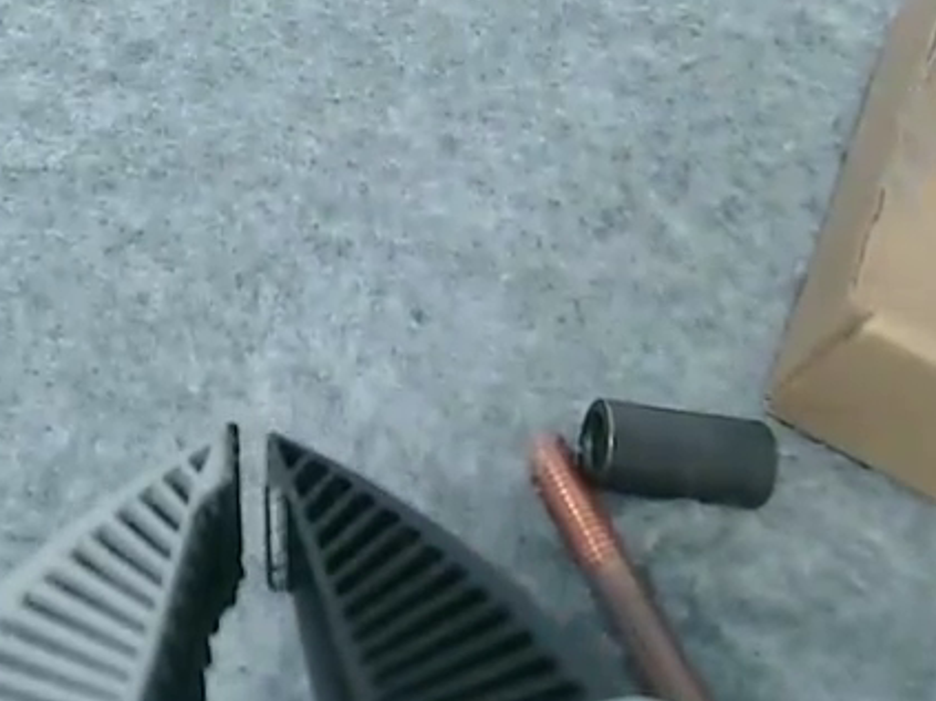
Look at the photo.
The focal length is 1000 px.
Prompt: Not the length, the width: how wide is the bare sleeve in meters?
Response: 0.017 m

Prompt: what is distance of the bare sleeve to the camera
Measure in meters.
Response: 0.191 m

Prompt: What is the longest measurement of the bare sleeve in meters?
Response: 0.038 m

